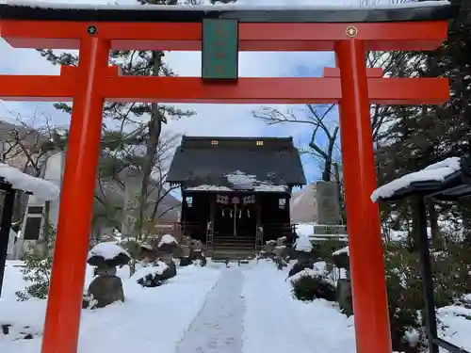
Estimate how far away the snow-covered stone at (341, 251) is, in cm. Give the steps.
Opposite edges: (331, 254), (349, 254)
Real size ≈ 32.1 cm
Size in pixels = 349 - 331 = 18 px
Focal length ≈ 350 px
Depth = focal length · real size / size in pixels = 350 · 32.1 / 18 = 624.2 cm
